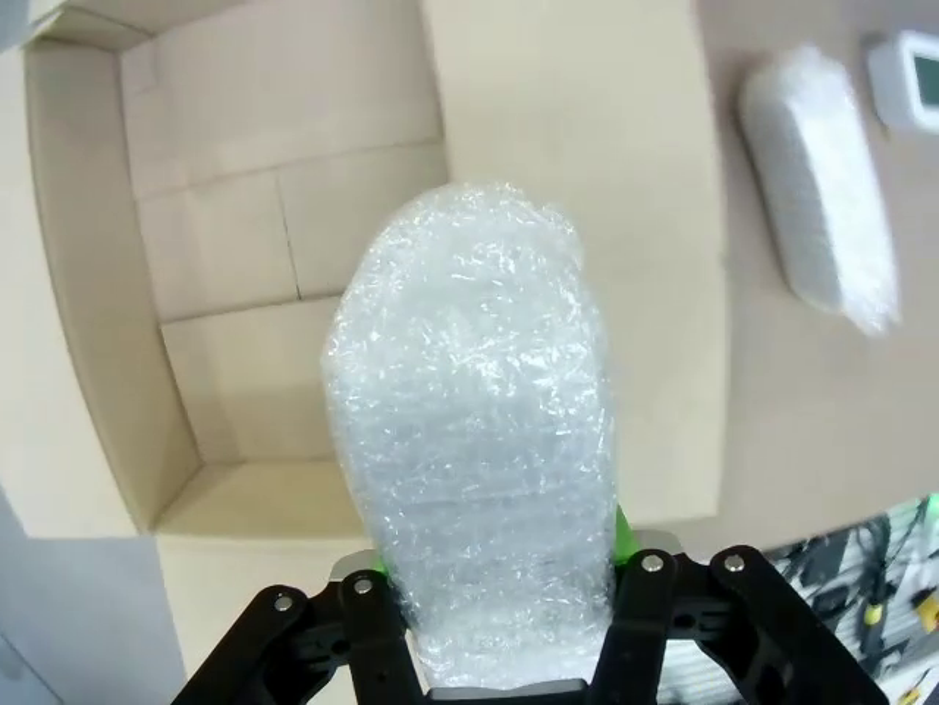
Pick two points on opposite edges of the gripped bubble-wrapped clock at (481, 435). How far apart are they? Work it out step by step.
Real size ~ 5.3 cm
Endpoints: (336, 447), (613, 425)
Size in pixels = sqrt((613 - 336)**2 + (447 - 425)**2) = 278 px
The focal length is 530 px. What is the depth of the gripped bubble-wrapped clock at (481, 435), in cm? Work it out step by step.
Distance from the camera = focal length * real size / size in pixels = 530 * 5.3 / 278 = 10.1 cm
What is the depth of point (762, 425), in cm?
37.5
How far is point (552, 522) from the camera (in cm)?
10.2
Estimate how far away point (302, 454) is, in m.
0.395
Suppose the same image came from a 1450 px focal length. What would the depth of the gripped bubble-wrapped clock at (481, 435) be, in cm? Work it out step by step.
Distance from the camera = focal length * real size / size in pixels = 1450 * 5.3 / 278 = 27.6 cm
